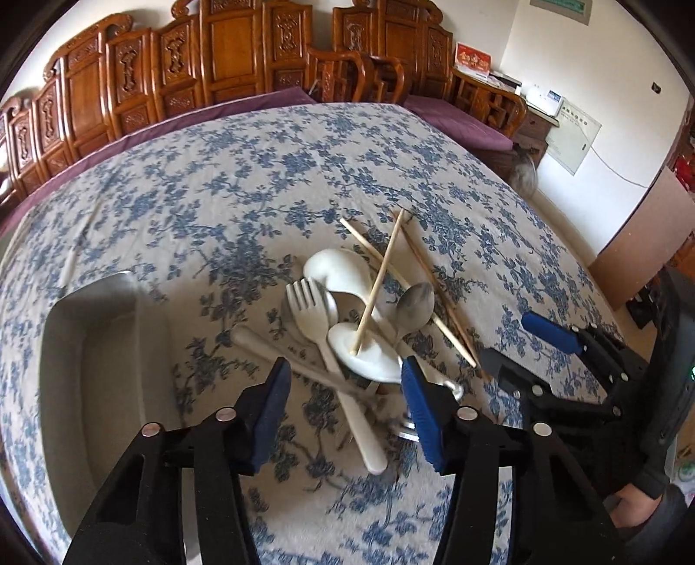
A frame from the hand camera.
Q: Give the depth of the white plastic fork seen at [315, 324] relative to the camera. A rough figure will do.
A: ~20 cm
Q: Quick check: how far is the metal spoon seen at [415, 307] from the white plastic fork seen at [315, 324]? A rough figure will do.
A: ~8 cm
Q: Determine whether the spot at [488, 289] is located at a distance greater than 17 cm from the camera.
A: Yes
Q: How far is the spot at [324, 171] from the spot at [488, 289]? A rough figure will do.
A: ~25 cm
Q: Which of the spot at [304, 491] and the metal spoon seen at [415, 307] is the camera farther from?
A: The metal spoon seen at [415, 307]
